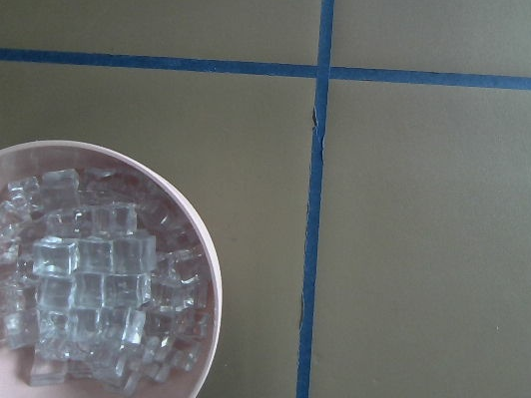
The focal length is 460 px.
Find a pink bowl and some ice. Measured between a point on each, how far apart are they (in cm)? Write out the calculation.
Pink bowl: at (30, 159), depth: about 29.8 cm
Ice: at (54, 252), depth: about 31.6 cm
Gap in the image plane: about 6.5 cm
Depth gap = 31.6 - 29.8 = 1.8 cm
Distance = sqrt(gap in the image plane^2 + depth gap^2) = sqrt(6.5^2 + 1.8^2) = 6.7 cm
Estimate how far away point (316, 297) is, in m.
0.371
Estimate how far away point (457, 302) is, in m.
0.369
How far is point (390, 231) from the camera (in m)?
0.371
